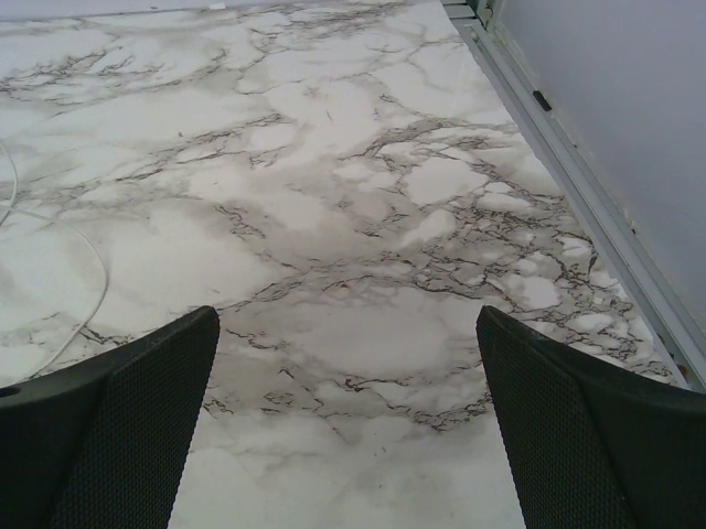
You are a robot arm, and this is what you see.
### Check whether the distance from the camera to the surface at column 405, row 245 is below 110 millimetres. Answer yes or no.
No

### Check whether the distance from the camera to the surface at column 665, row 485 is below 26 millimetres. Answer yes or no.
No

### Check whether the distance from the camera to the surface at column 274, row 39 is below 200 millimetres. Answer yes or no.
No

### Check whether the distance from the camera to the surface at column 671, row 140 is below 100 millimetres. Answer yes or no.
No

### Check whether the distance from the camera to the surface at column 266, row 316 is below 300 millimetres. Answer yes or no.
Yes

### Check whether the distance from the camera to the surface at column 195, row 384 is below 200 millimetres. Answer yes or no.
Yes

